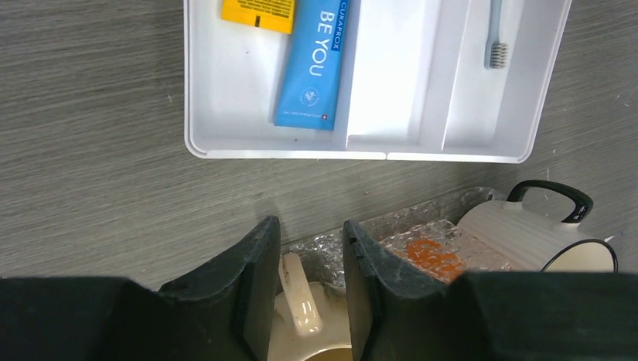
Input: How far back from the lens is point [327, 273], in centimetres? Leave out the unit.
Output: 30.4
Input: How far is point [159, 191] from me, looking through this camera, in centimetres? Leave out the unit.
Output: 24.1
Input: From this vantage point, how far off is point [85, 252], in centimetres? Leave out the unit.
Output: 23.8
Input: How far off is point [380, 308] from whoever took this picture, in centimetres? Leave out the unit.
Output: 6.1
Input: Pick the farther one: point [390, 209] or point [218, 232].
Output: point [390, 209]
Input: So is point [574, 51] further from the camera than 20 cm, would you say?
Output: yes
